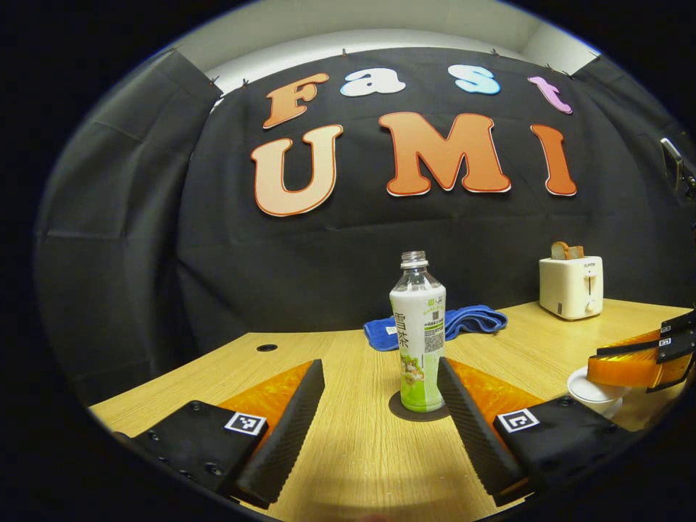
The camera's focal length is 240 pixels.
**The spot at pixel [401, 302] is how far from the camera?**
23.2 centimeters

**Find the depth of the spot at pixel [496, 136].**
52.2 centimeters

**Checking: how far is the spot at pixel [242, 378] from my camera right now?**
37.1 centimeters

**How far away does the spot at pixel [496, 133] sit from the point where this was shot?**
52.1 centimeters

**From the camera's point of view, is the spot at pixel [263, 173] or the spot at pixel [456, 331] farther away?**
the spot at pixel [263, 173]

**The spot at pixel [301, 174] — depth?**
63.2 centimeters

